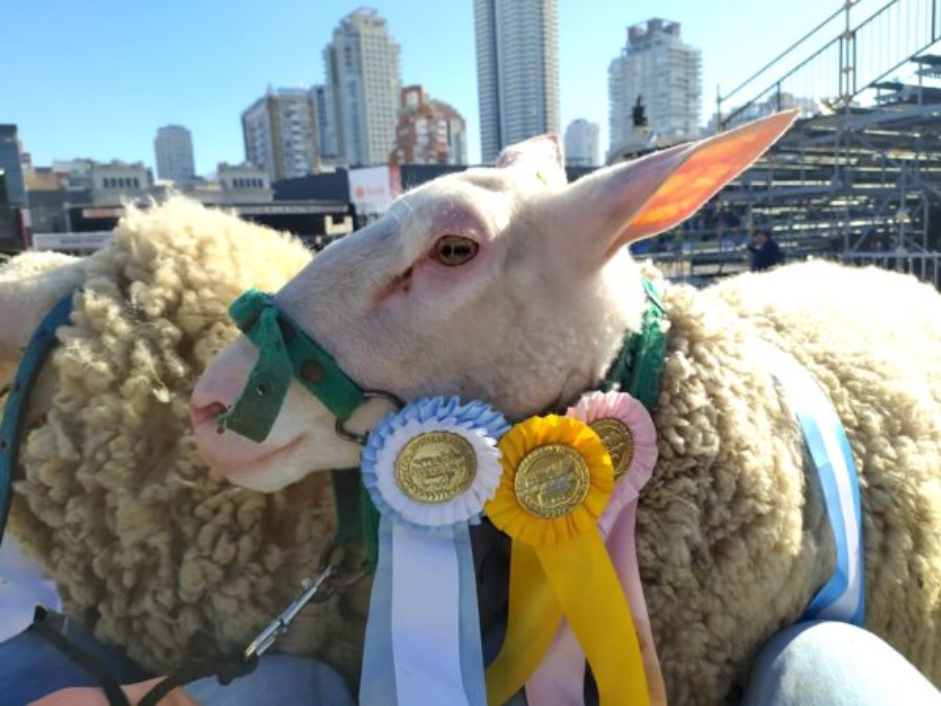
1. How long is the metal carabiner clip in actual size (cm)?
9.5
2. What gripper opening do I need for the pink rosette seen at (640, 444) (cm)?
8.6
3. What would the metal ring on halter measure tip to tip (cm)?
5.2
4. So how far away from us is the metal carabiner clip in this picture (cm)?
80.5
